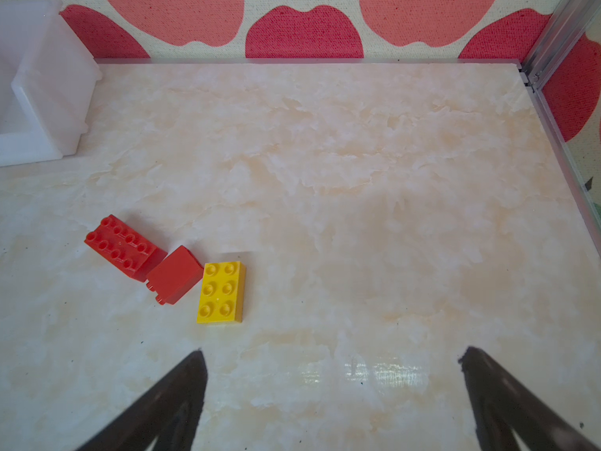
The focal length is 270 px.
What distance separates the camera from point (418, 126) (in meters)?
0.32

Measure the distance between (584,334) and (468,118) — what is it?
9.84 inches

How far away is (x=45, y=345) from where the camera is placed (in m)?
0.26

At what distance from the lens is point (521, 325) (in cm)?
22.0

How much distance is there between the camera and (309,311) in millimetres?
246

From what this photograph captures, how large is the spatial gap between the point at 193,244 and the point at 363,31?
0.35 meters

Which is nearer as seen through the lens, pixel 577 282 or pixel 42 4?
pixel 577 282

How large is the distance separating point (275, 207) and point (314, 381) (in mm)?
160

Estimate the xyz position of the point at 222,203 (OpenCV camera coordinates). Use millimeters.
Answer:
(-83, -23, 299)

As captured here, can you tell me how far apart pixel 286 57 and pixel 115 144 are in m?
0.26

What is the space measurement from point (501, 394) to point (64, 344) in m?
0.32

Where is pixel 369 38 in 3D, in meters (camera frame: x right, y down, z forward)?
(0.101, -0.253, 0.367)

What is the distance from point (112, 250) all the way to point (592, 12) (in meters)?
0.60

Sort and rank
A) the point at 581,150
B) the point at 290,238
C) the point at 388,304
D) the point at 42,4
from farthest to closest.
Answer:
the point at 42,4, the point at 581,150, the point at 290,238, the point at 388,304

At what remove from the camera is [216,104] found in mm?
364

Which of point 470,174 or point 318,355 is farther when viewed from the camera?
point 470,174

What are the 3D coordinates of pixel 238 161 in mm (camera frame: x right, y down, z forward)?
(-71, -71, 321)

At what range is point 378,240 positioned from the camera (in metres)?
0.27

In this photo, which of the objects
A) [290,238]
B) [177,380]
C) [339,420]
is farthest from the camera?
[290,238]

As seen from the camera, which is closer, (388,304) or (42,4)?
(388,304)

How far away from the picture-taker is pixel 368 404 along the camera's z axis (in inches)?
8.35

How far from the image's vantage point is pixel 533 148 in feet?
0.96

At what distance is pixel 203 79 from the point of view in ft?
1.28
